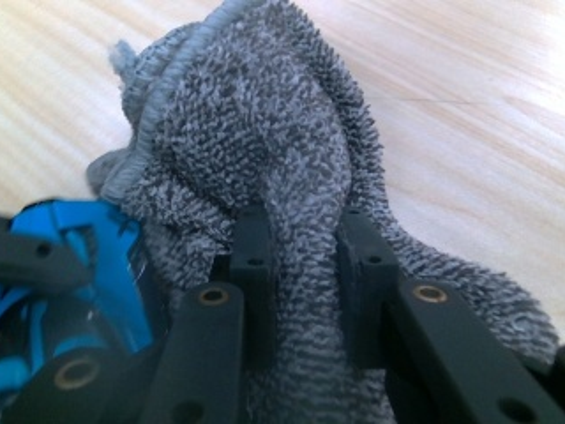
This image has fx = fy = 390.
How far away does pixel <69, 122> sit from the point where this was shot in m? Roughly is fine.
0.14
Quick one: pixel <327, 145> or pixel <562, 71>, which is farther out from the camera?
pixel <562, 71>
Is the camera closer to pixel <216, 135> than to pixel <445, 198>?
Yes
